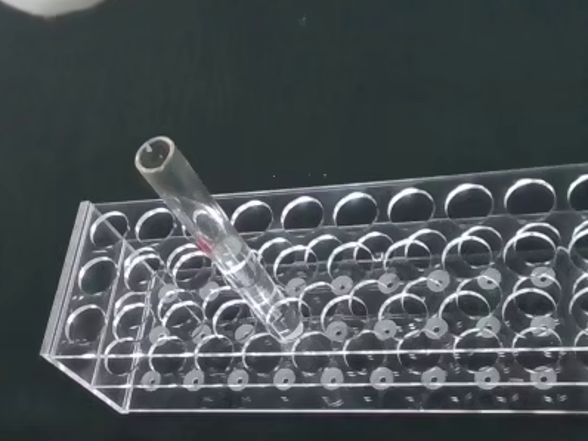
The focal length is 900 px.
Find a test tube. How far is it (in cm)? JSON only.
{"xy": [163, 165], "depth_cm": 31.6}
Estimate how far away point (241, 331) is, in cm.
44.7
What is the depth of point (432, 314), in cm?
41.4
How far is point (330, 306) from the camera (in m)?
0.437
